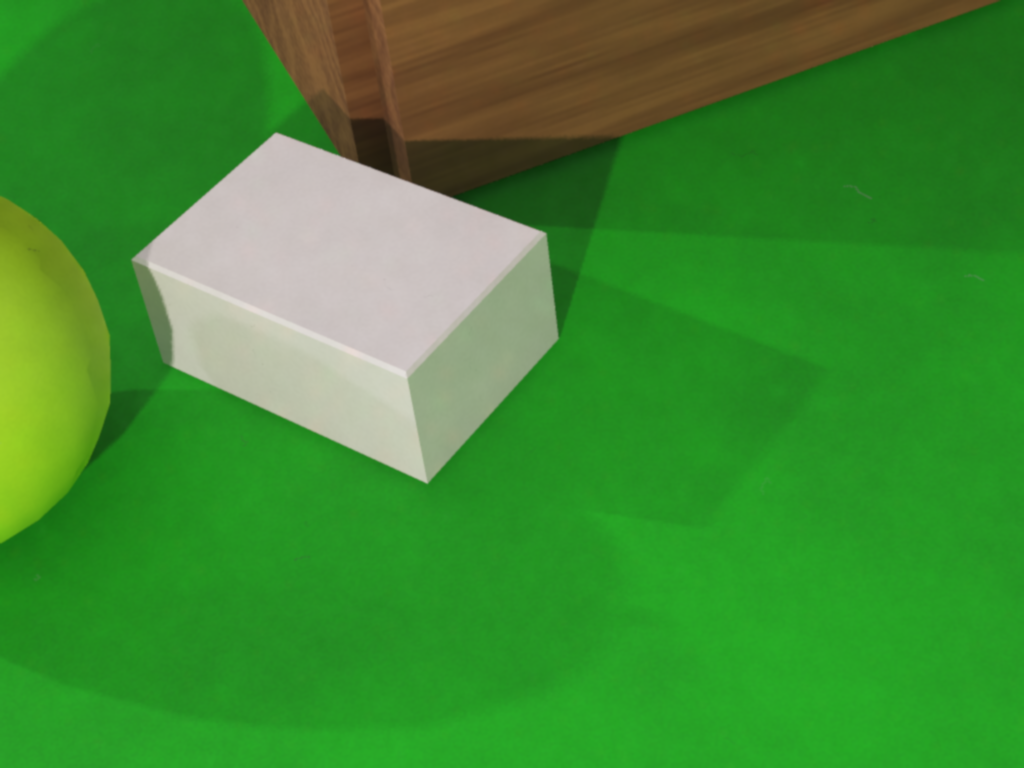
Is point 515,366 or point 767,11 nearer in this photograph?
point 515,366

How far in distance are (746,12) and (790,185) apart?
4.2 centimetres

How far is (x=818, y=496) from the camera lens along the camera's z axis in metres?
0.383

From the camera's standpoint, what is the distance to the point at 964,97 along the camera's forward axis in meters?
0.465

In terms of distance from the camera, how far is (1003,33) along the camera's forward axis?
0.481 meters

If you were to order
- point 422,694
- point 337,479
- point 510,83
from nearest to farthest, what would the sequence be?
1. point 422,694
2. point 337,479
3. point 510,83

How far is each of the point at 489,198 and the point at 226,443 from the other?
90 mm

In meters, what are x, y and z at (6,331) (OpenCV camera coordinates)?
(-0.090, -0.009, 0.355)

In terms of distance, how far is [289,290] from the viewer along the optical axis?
393mm

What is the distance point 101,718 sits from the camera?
0.362 metres

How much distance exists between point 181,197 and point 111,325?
0.144ft

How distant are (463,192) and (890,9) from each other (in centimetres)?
11.2

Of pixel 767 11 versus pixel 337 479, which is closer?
pixel 337 479

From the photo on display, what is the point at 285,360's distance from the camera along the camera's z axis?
15.58 inches

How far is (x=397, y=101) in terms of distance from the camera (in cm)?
43.0

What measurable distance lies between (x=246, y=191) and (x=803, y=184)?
125mm

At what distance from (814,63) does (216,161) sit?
0.474 ft

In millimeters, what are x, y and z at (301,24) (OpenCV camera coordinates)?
(-49, -83, 460)

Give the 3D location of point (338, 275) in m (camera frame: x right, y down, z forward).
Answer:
(-0.034, -0.022, 0.395)

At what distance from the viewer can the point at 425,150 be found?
0.442 metres

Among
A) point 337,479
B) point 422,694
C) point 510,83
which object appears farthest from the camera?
point 510,83

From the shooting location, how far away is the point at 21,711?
0.365 meters

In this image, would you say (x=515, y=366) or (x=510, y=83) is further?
(x=510, y=83)
